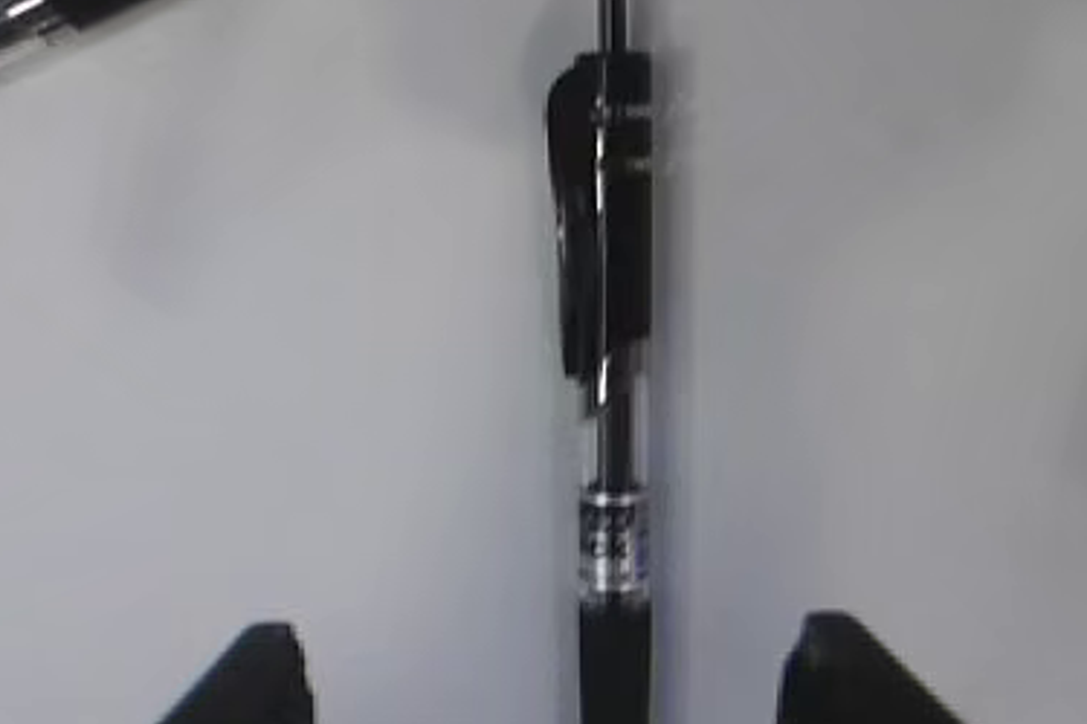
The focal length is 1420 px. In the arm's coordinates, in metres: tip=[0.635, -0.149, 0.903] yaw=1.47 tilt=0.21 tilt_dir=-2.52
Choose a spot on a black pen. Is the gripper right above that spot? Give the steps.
Black pen: pixel (613, 447)
Spot straight below the gripper: (612, 361)
Offset right in the image ~ 0.000 m
Offset up in the image ~ -0.013 m
Image right, in the arm's axes = (cos(yaw), sin(yaw)) = (cos(1.47), sin(1.47)) = (0.101, 0.995)
Image up, in the arm's axes = (-sin(yaw), cos(yaw)) = (-0.995, 0.101)
Move = offset right * image right + offset up * image up = 0.000 * (0.101, 0.995) + (-0.013) * (-0.995, 0.101) = (0.013, -0.001) m
Goal = tip + move = (0.635, -0.149) + (0.013, -0.001) = (0.648, -0.150) m
Length of the move = sqrt(0.013**2 + (-0.001)**2) = 0.013 m
Lined up (within 0.02 m)? 0.013 < 0.02, so yes
